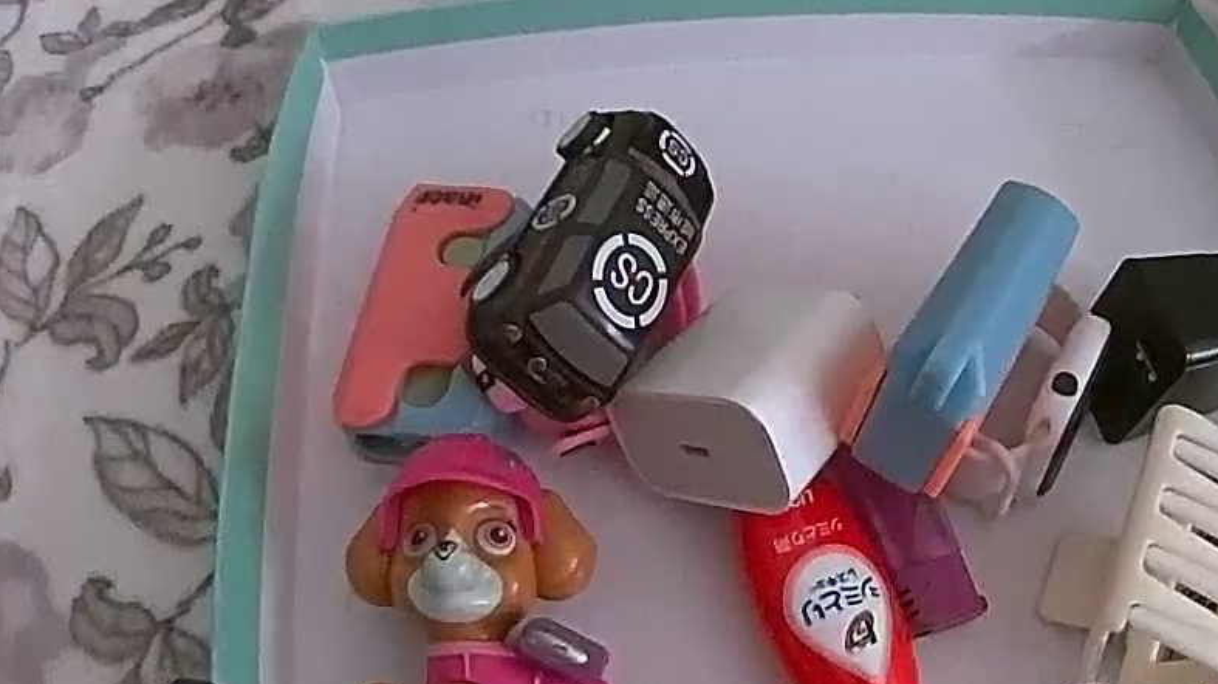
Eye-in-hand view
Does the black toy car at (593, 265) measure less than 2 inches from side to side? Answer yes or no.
yes
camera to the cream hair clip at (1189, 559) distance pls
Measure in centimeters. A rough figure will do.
15 centimeters
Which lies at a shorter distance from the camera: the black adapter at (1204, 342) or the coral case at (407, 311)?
the black adapter
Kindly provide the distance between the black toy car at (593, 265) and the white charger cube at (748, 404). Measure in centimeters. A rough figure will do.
4 centimeters
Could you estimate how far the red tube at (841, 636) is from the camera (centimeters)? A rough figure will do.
18 centimeters
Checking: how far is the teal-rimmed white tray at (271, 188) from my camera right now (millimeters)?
227 millimeters
